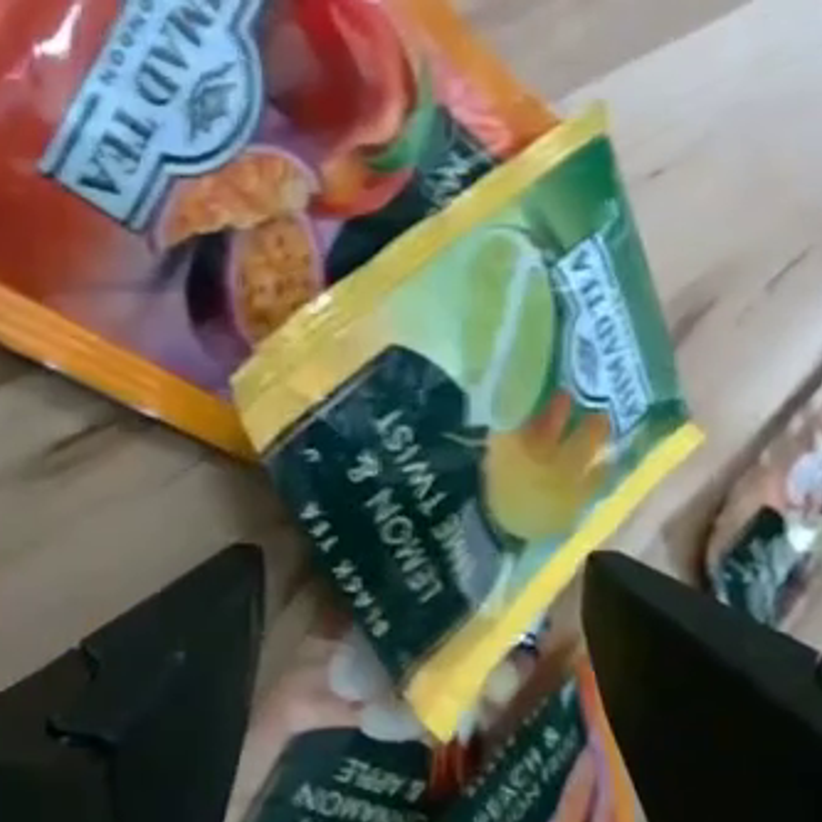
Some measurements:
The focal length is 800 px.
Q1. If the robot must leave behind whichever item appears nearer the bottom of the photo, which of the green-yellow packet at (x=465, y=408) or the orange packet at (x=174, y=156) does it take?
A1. the orange packet

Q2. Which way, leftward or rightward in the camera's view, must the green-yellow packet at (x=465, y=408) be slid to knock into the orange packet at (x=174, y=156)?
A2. leftward

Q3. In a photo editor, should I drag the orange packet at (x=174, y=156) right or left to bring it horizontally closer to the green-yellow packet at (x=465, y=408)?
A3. right

